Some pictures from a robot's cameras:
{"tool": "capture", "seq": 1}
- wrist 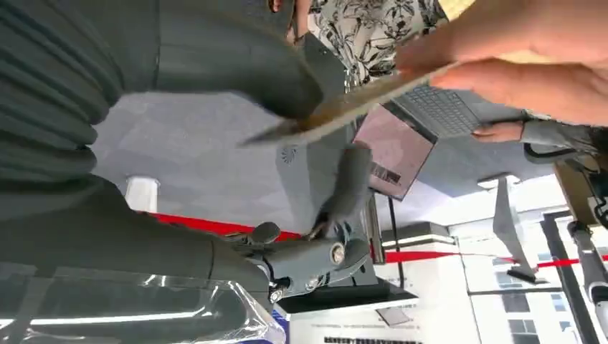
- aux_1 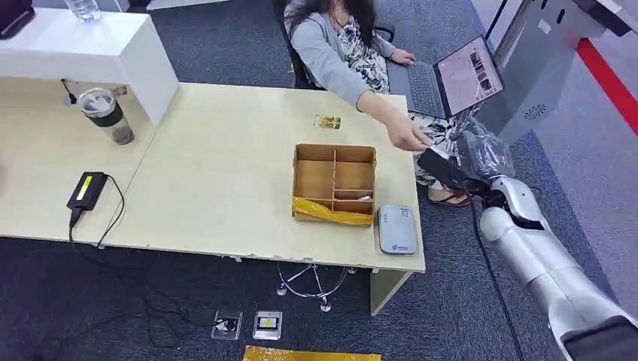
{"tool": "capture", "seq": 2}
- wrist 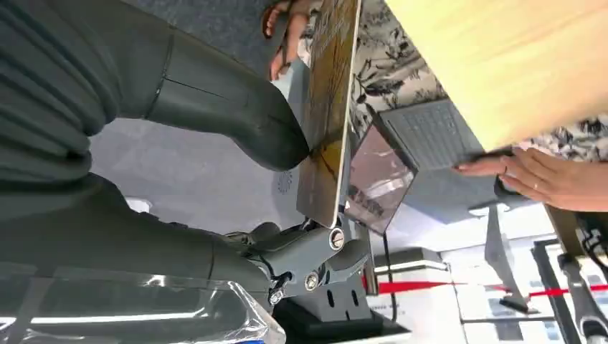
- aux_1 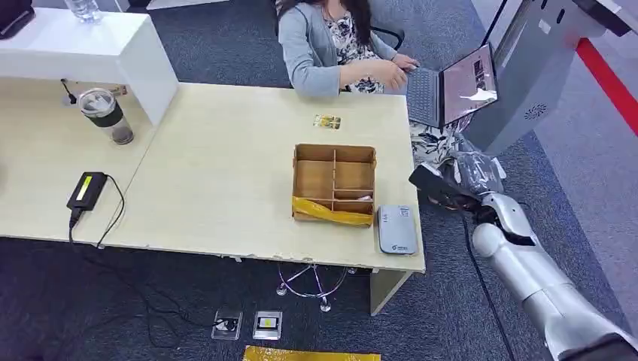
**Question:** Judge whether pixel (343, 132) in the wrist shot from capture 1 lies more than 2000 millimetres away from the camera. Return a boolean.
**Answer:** False

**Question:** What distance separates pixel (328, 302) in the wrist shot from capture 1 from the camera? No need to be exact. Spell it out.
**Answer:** Eight hundred nine millimetres

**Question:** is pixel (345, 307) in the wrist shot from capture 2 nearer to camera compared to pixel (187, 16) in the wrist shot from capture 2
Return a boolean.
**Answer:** True

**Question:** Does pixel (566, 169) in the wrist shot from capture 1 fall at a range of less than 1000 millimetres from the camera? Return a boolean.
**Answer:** False

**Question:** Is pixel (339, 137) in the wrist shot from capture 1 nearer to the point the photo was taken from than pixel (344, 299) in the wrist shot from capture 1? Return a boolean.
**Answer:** False

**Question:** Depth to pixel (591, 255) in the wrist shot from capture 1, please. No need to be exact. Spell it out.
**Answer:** One thousand three hundred fifty-four millimetres

